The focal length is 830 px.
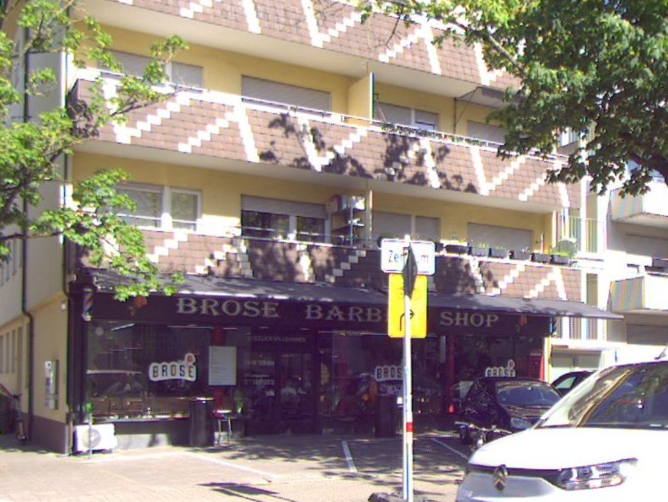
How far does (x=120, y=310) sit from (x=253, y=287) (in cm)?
301

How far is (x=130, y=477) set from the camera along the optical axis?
1253cm

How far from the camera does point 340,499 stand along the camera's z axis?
33.7ft

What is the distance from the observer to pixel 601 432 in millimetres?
5654

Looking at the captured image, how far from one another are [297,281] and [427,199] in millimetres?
5458

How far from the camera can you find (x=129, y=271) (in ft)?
49.6

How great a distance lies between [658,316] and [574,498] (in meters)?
22.5

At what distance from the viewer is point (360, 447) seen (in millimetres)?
16695

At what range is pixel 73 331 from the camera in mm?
18073

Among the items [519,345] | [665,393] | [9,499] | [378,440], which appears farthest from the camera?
[519,345]

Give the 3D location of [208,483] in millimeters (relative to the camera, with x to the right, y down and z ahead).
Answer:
(-1822, 3230, 11932)

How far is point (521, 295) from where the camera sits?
69.5 ft

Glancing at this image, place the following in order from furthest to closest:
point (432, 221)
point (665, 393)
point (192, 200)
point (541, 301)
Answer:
point (432, 221) > point (541, 301) > point (192, 200) > point (665, 393)

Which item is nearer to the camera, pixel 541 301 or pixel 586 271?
pixel 541 301

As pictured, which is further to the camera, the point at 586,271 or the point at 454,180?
the point at 586,271

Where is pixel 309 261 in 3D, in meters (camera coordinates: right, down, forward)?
(-0.53, 0.24, 19.10)

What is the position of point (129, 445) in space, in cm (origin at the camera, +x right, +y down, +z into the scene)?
(-447, 410, 1821)

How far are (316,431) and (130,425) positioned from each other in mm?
4478

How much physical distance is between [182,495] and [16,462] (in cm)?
650

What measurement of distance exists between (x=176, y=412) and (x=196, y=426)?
4.69ft

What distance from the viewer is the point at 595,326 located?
2477 centimetres

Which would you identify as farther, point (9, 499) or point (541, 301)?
point (541, 301)

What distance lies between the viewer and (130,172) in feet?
62.2
